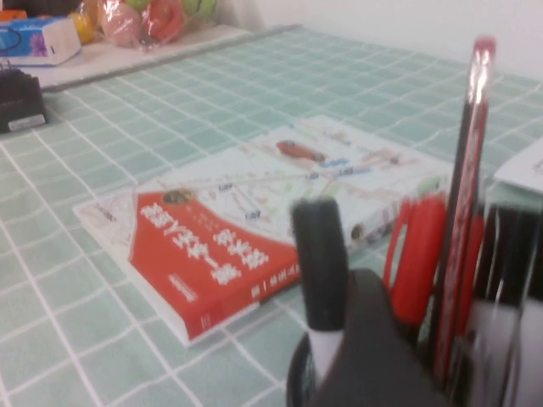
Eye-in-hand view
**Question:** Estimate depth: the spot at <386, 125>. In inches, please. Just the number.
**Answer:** 22.0

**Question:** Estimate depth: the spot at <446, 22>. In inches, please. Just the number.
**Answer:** 28.1

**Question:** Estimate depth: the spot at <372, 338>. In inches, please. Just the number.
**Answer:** 3.3

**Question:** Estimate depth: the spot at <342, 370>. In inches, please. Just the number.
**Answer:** 2.9

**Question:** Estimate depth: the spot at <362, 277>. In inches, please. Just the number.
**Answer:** 4.2

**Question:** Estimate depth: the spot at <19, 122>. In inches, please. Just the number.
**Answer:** 24.4

